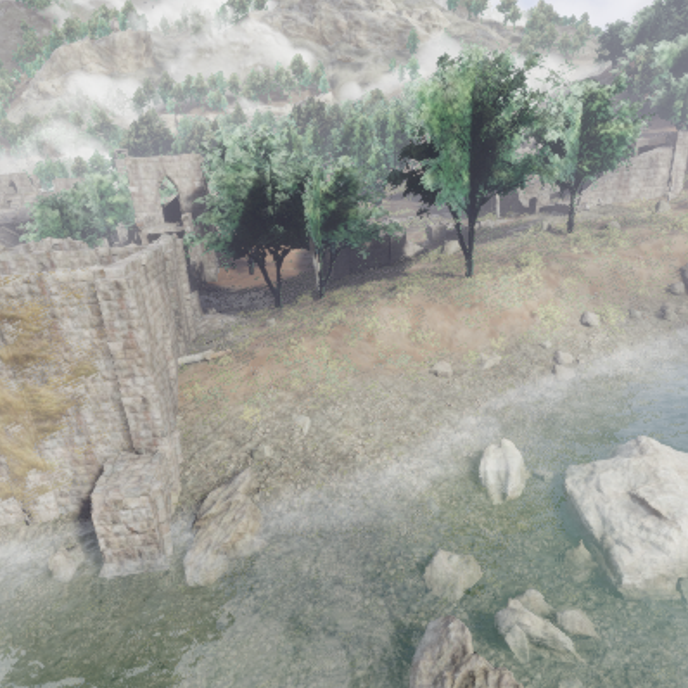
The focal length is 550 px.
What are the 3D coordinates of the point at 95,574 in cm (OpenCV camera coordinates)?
(-897, 836, 1891)

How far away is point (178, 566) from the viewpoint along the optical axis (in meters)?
18.8

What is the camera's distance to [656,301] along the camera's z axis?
35.2 metres

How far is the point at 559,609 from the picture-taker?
15.1m

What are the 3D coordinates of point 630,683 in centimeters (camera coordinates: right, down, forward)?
(727, 864, 1321)

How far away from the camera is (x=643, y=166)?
49.0 meters

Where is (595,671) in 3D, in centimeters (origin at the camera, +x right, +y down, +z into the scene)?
(658, 858, 1362)

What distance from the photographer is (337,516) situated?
801 inches

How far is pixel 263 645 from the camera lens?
1549 cm

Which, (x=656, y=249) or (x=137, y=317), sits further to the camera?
(x=656, y=249)

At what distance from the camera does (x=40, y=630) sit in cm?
1703

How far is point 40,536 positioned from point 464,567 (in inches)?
640

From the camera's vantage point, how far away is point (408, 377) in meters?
29.2

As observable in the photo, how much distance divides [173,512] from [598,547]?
15582 mm

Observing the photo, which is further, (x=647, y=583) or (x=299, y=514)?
(x=299, y=514)

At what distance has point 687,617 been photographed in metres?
15.1

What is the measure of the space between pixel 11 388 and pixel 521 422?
21.4 m

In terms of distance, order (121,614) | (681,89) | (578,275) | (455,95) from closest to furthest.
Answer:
(121,614), (455,95), (578,275), (681,89)

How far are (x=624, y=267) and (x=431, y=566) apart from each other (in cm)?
2734

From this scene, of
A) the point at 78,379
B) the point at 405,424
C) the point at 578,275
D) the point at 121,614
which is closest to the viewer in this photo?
the point at 121,614

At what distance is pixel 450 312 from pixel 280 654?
73.5 ft

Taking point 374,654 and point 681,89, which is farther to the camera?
point 681,89

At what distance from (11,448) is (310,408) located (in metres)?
12.4
